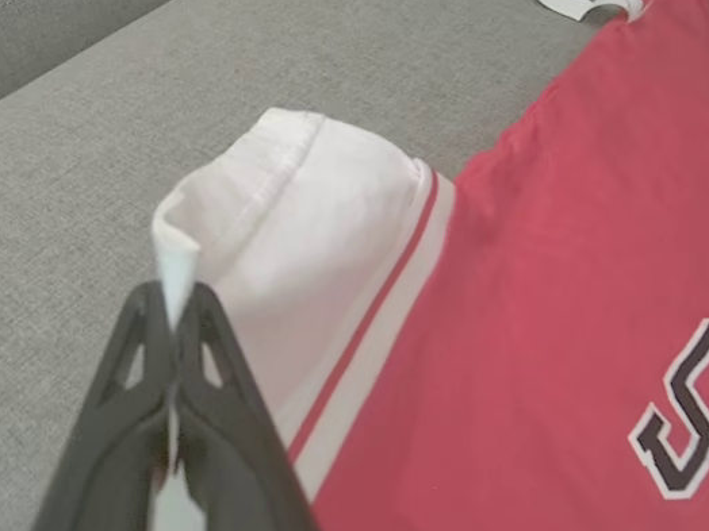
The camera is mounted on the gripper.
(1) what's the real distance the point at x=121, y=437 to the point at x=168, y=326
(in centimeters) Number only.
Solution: 2.1
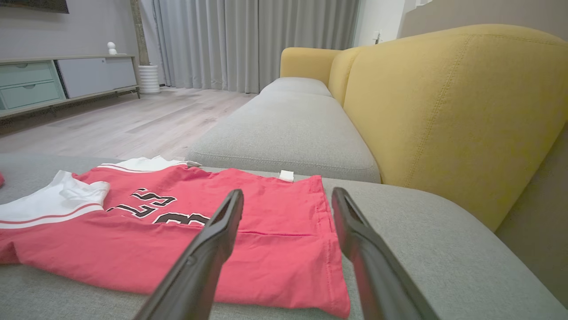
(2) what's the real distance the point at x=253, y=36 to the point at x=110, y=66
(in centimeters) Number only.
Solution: 190.1
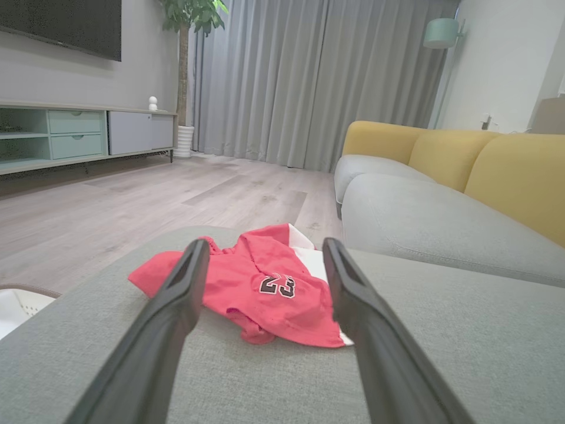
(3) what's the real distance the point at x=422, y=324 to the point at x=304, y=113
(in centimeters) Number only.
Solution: 361.1
